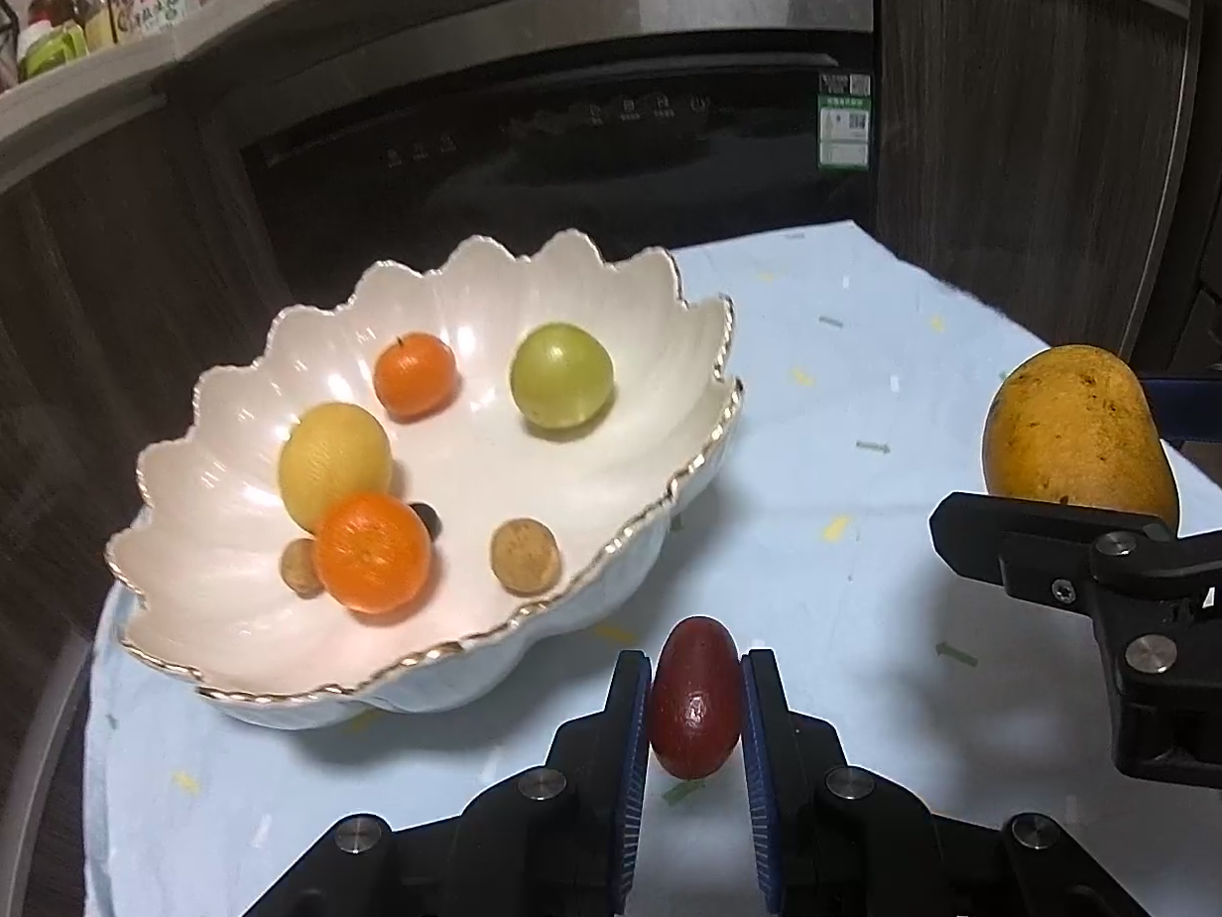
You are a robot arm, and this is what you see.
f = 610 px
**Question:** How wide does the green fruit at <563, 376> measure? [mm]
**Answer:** 46

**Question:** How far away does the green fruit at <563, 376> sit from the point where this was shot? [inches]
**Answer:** 10.0

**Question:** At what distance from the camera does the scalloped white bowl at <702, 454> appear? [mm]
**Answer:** 180

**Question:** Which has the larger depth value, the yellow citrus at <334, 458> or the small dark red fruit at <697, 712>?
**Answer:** yellow citrus

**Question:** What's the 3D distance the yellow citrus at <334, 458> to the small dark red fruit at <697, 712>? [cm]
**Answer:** 18.8

